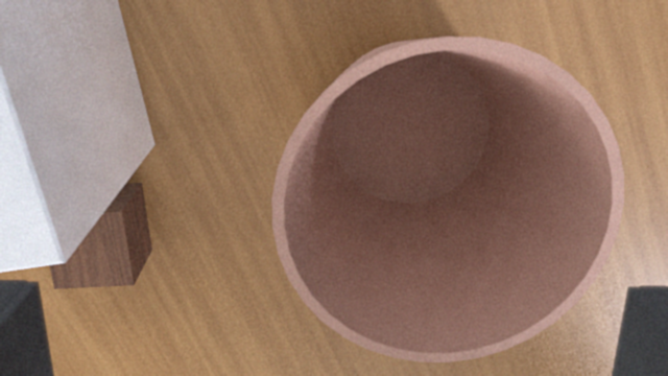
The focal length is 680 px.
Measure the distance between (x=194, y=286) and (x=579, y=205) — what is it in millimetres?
152

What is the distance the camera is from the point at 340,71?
23.9 cm

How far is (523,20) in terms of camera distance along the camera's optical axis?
233mm

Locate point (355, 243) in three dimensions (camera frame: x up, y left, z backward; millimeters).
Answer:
(-18, -7, -218)

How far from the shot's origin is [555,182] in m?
0.198

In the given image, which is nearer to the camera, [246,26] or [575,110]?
[575,110]

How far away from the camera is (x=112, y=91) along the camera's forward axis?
209 mm

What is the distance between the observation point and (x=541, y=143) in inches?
8.04

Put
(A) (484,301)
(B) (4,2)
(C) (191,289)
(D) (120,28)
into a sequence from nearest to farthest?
(B) (4,2)
(A) (484,301)
(D) (120,28)
(C) (191,289)

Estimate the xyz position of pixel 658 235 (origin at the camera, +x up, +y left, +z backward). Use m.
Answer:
(-0.018, -0.126, -0.264)

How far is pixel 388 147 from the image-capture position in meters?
0.245

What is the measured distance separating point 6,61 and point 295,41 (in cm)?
10.8

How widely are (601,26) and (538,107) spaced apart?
0.204 feet

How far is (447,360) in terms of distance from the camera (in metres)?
0.188

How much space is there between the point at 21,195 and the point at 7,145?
12mm

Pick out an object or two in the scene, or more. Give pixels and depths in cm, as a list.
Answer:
- cup [448, 198]: 24.8 cm
- block [110, 245]: 23.1 cm

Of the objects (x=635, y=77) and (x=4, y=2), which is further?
(x=635, y=77)

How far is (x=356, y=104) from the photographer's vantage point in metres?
0.239
